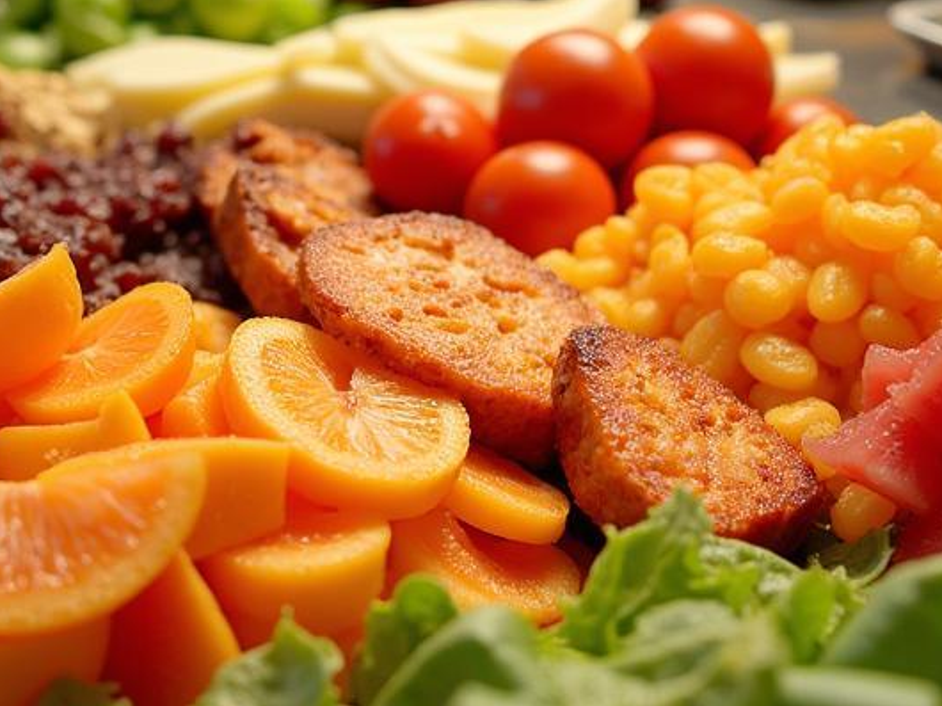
how far behind the browned sausage piece at (447, 315), depth-wise, is the cherry tomato at (576, 95) in cm? Round it. Return JSON.
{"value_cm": 7}
How far is the red cherry tomato at (541, 194) located from the cherry tomato at (576, 95) in cm? Round it. Return JSON.
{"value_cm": 3}
The red cherry tomato at (541, 194) — depth in cm? Round it. Return JSON.
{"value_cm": 50}
dist pixel (651, 379) to the browned sausage piece at (447, 315) in cm? Round it. Return JSON.
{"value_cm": 4}
